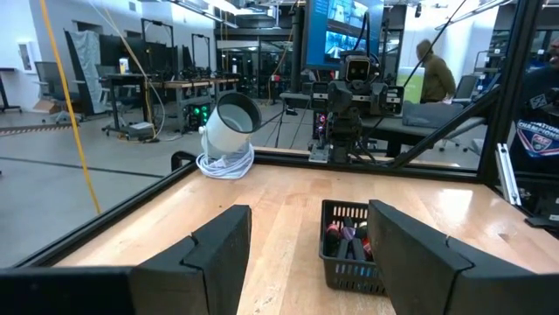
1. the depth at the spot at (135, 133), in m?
Somewhere near 3.974 m.
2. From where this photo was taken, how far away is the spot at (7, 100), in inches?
The spot at (7, 100) sits about 175.8 in away.
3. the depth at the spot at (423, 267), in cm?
It's about 7.0 cm away.
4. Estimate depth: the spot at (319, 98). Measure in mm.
About 573 mm.
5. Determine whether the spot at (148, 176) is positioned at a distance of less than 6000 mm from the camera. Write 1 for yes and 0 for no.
1
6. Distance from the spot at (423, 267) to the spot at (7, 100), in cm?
Around 630.2 cm, point to point.
